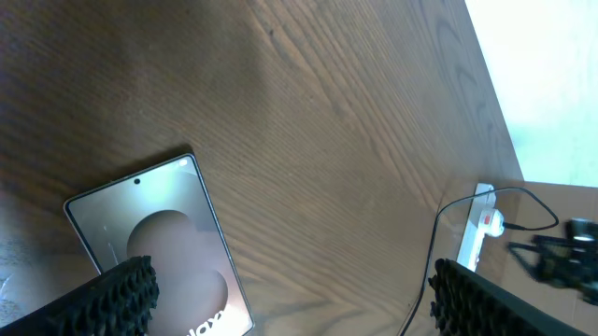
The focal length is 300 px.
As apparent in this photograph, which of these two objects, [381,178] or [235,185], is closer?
[235,185]

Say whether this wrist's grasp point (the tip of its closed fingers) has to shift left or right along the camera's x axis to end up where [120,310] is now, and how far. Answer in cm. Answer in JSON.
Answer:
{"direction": "left", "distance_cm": 4.7}

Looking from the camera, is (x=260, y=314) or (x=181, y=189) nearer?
(x=181, y=189)

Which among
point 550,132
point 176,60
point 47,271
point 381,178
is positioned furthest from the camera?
point 550,132

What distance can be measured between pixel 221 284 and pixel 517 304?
0.674 ft

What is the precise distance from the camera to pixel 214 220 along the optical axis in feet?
0.73

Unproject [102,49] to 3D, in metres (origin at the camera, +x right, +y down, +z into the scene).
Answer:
(-0.114, -0.069, 0.172)

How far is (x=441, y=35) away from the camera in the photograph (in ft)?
1.53

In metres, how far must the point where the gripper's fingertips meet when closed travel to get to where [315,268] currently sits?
0.24

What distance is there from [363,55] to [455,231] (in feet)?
1.43

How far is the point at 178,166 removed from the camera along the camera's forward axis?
199mm

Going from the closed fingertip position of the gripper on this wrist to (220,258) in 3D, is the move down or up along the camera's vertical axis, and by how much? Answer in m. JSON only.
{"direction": "down", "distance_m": 0.033}

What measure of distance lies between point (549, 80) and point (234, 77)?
0.67 meters

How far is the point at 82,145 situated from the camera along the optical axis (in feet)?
0.56

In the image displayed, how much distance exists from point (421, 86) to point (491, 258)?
2.030ft

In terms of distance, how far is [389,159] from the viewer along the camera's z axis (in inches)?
15.69

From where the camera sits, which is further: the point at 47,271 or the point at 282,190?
the point at 282,190

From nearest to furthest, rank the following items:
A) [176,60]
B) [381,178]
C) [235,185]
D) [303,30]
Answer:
[176,60], [235,185], [303,30], [381,178]

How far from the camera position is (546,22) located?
496mm

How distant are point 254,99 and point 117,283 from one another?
0.19 metres

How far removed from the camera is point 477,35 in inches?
22.25

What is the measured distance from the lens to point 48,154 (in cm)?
16.1

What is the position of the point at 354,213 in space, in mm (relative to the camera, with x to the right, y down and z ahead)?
(63, 52, 358)

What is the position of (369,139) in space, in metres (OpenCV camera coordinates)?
(0.081, -0.035, 0.363)

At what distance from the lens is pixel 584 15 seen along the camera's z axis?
0.47m

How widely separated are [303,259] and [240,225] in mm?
89

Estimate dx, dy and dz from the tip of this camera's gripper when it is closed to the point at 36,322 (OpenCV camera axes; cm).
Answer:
(-5.1, -0.4, -3.6)
